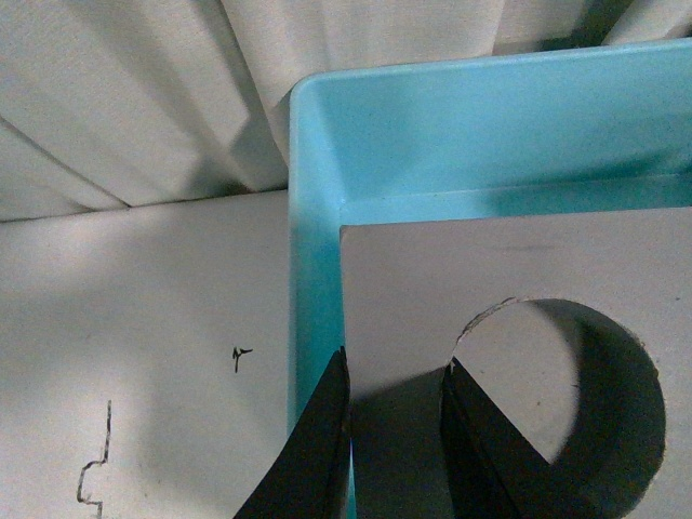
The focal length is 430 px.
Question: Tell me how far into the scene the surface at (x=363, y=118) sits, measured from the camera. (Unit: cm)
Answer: roughly 23.0 cm

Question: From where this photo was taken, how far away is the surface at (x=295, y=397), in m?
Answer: roughly 0.157 m

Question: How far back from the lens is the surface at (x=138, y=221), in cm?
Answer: roughly 31.6 cm

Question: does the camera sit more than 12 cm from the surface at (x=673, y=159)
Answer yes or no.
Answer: yes

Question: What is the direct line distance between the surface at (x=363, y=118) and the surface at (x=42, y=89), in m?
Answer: roughly 0.149 m

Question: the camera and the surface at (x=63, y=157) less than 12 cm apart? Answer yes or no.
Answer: no

